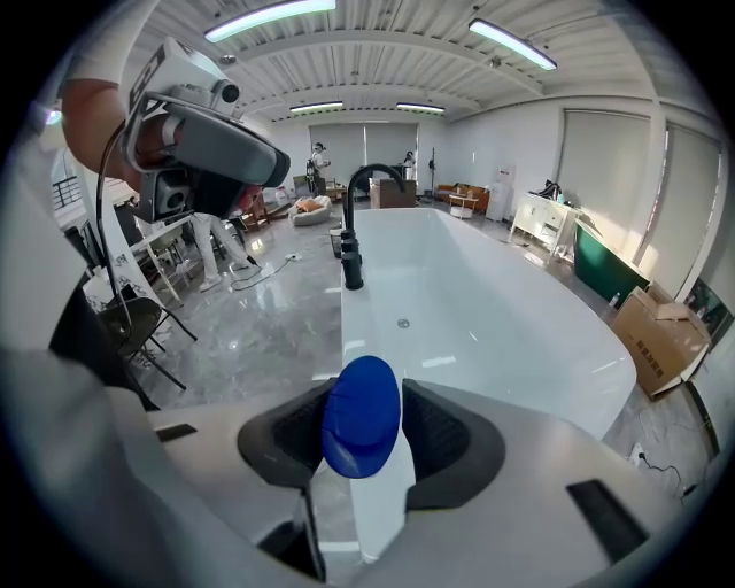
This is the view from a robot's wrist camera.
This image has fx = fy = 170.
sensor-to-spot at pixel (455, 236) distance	1.03 m
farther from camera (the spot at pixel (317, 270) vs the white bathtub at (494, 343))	the spot at pixel (317, 270)
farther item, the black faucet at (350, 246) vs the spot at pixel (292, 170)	the spot at pixel (292, 170)
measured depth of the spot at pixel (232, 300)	1.37 m
